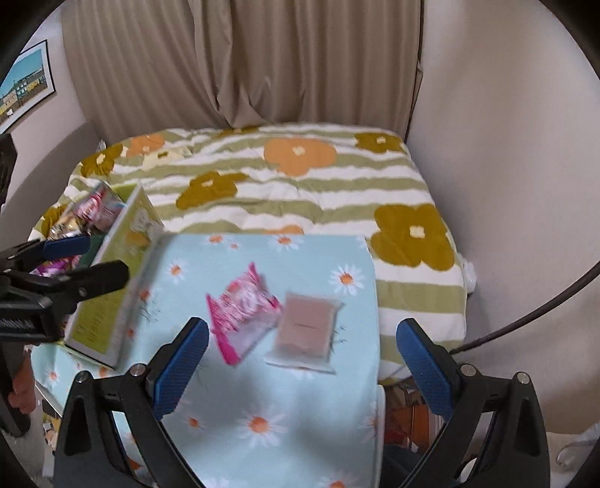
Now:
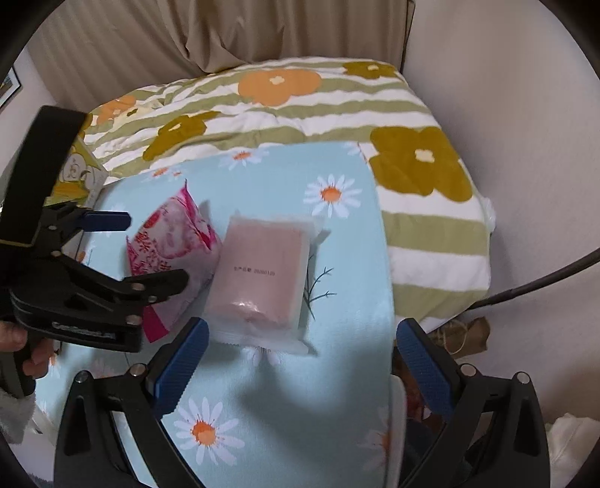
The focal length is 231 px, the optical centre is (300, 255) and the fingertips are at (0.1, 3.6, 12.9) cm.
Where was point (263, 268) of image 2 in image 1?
[309, 325]
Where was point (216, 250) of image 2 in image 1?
[279, 312]
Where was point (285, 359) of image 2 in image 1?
[317, 376]
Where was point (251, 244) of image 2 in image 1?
[301, 310]
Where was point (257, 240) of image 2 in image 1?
[304, 308]
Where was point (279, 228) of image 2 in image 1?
[318, 302]
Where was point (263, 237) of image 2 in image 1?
[307, 306]
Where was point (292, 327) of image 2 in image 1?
[324, 357]
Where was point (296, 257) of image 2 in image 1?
[327, 319]
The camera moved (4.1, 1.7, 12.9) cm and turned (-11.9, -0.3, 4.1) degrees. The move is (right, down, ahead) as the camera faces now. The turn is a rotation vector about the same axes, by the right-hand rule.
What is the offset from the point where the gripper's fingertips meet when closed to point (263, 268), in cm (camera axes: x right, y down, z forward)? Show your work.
Match in image 1: (309, 325)
Lens distortion: small
Without the rotation = (309, 325) rotated by (11.9, 0.3, -4.1) degrees = (313, 274)
Disparity in x = 313 - 263 = 50 px
Pixels from centre = 313 - 300 = 13 px
Depth = (focal length × move right - pixels from centre × move ahead) / disparity = (231 × 4.1 - 13 × 12.9) / 50 = (947.1 - 167.7) / 50 = 779.4 / 50 = 15.6 cm
Right of the camera = (x - centre x) × depth / focal length = (263 - 300) × 15.6 / 231 = -2.5 cm
Down from the camera = (y - centre y) × depth / focal length = (268 - 255) × 15.6 / 231 = 0.9 cm
Offset = (right, down, depth) - fingertips = (-2.5, 0.9, 15.6) - (0.1, 3.6, 12.9) = (-2.6, -2.7, 2.7) cm
Is that point where the fingertips would close? no
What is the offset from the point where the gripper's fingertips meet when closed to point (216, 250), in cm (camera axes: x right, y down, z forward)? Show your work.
Match in image 1: (279, 312)
Lens distortion: small
Without the rotation = (279, 312) rotated by (11.9, 0.3, -4.1) degrees = (283, 264)
Disparity in x = 283 - 216 = 67 px
Pixels from centre = 283 - 300 = -17 px
Depth = (focal length × move right - pixels from centre × move ahead) / disparity = (231 × 4.1 - (-17) × 12.9) / 67 = (947.1 - (-219.3)) / 67 = 1166.4 / 67 = 17.4 cm
Right of the camera ≈ -6.7 cm
Down from the camera ≈ -0.5 cm
Offset = (right, down, depth) - fingertips = (-6.7, -0.5, 17.4) - (0.1, 3.6, 12.9) = (-6.8, -4.1, 4.5) cm
Is that point where the fingertips would close? no
